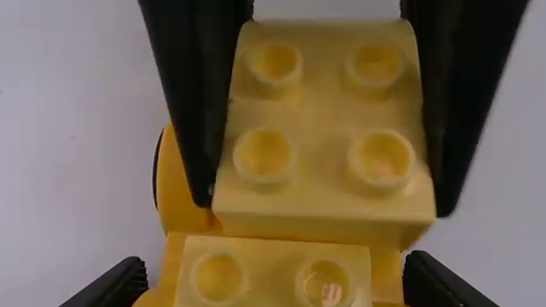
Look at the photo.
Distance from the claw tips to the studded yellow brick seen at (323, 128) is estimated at 4.7 cm.
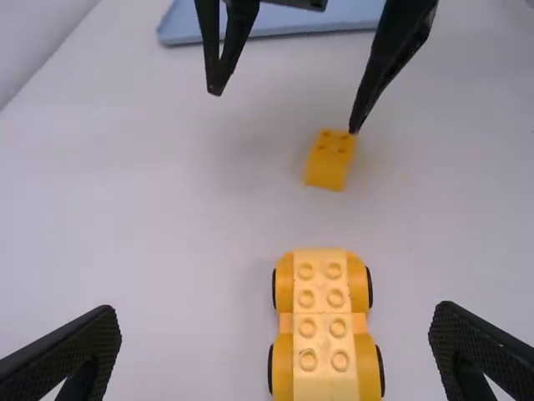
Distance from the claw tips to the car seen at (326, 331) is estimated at 8.8 cm.
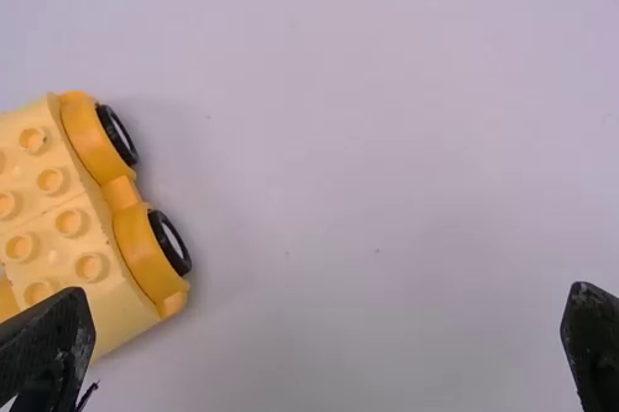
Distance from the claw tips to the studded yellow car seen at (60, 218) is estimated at 10.6 cm.
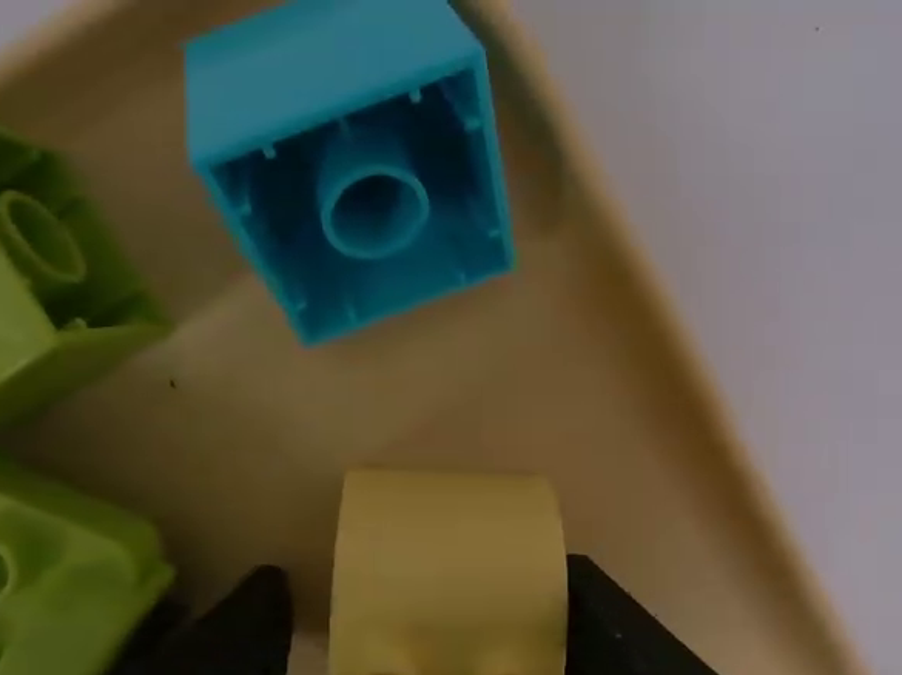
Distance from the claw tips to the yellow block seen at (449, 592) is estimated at 1.3 cm.
